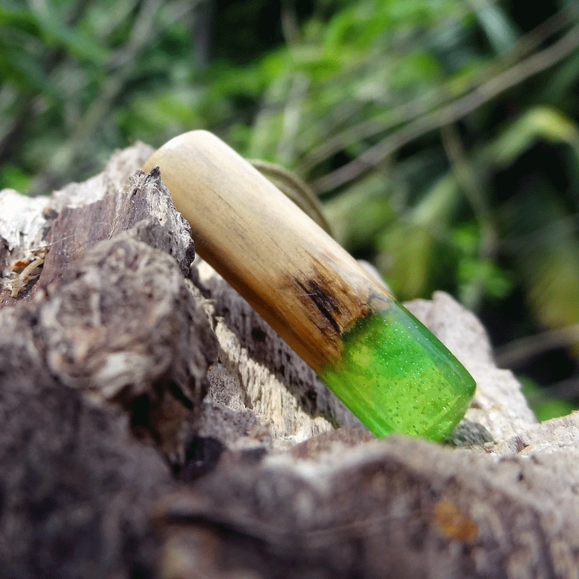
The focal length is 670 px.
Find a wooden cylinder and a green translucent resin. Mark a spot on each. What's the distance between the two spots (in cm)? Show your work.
Wooden cylinder: at (267, 246), depth ≈ 7.1 cm
Green translucent resin: at (399, 376), depth ≈ 6.9 cm
Gap in the image plane ≈ 1.9 cm
Depth gap = 7.1 - 6.9 = 0.2 cm
Total distance = √(gap in the image plane² + depth gap²) = √(1.9² + 0.2²) = 1.9 cm
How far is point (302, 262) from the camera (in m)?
0.07
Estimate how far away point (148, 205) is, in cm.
6.7
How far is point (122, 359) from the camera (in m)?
0.05
